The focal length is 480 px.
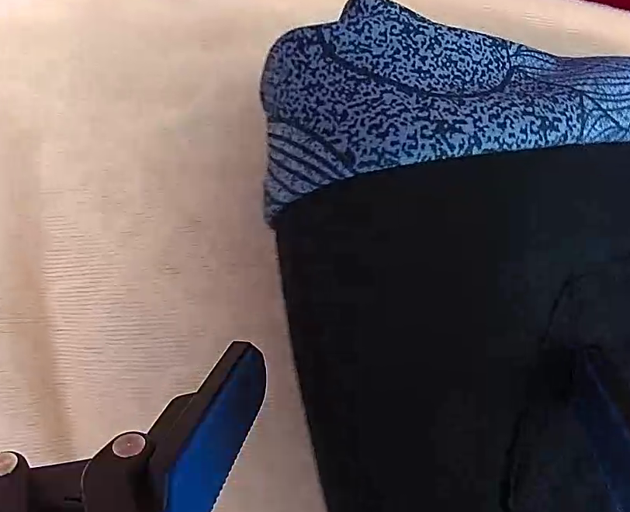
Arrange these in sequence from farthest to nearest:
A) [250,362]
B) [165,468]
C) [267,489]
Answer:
[267,489] > [250,362] > [165,468]

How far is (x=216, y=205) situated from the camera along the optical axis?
161mm

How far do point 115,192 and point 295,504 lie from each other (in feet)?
0.41

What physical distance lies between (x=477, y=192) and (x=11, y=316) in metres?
0.15

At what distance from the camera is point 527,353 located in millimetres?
101

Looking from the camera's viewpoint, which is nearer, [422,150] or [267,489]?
[422,150]

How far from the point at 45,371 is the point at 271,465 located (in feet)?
0.28

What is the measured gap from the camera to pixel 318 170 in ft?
0.33

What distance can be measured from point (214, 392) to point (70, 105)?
116 millimetres

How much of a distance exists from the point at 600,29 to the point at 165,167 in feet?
0.71

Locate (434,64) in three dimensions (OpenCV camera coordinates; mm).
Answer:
(26, -43, 100)

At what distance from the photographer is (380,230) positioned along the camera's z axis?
98 mm

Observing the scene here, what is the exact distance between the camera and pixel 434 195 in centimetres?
9.8

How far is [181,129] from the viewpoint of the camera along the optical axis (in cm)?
15.8

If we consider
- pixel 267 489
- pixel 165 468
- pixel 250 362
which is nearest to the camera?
pixel 165 468

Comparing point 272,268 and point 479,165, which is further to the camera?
point 272,268

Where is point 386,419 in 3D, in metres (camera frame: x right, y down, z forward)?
(0.014, 0.035, 0.097)

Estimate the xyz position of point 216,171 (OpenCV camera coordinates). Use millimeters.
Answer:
(-35, -28, 160)

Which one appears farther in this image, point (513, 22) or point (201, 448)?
point (513, 22)

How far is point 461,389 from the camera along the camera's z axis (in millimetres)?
98

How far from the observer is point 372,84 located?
97 mm

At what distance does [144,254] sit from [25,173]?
5.4 cm

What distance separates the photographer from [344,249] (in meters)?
0.10
